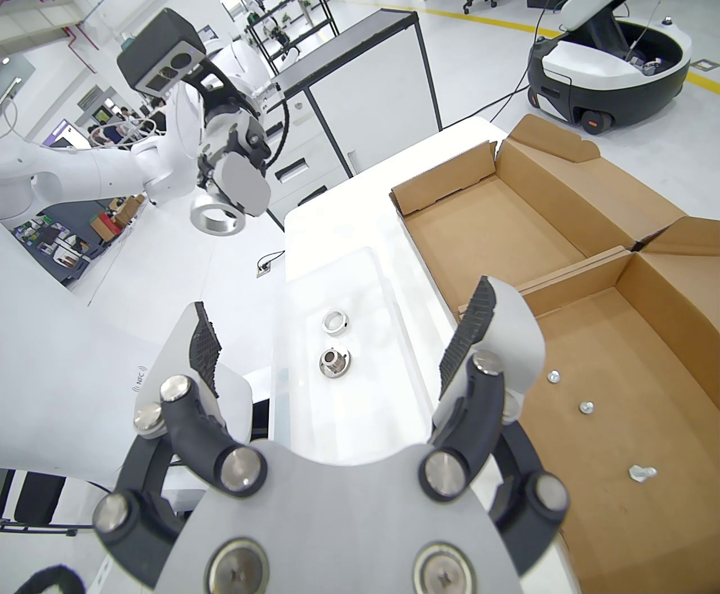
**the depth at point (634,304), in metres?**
0.305

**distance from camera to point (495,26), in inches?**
101.4

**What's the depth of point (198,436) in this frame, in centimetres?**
6.1

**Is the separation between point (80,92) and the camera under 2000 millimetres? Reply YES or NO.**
NO

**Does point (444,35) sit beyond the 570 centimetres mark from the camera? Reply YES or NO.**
NO

